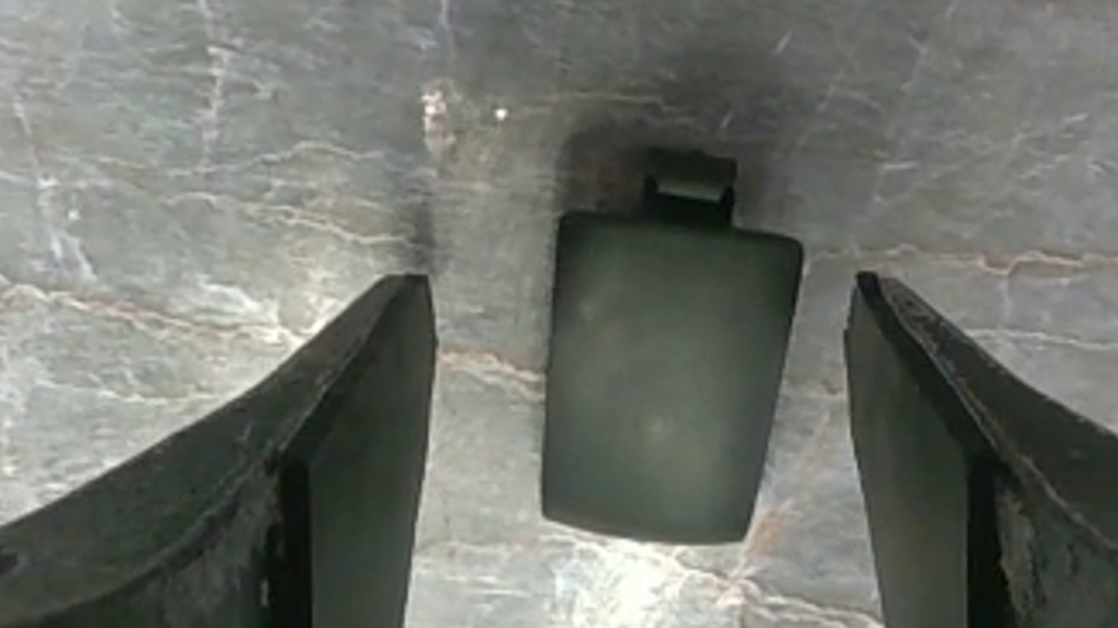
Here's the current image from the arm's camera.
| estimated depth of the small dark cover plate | 15.6cm |
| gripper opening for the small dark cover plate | 2.7cm |
